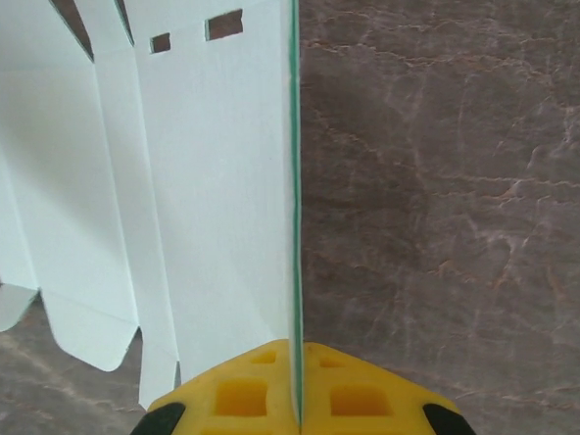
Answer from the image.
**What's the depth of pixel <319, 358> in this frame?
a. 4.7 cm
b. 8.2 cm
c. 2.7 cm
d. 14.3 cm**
b. 8.2 cm

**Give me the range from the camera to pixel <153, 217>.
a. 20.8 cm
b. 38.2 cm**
a. 20.8 cm

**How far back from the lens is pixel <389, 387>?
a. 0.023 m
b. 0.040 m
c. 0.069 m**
c. 0.069 m

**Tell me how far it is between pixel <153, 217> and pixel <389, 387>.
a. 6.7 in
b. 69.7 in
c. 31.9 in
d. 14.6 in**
a. 6.7 in

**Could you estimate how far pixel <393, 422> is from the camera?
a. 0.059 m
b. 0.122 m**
a. 0.059 m

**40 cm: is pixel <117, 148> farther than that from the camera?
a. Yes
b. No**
b. No

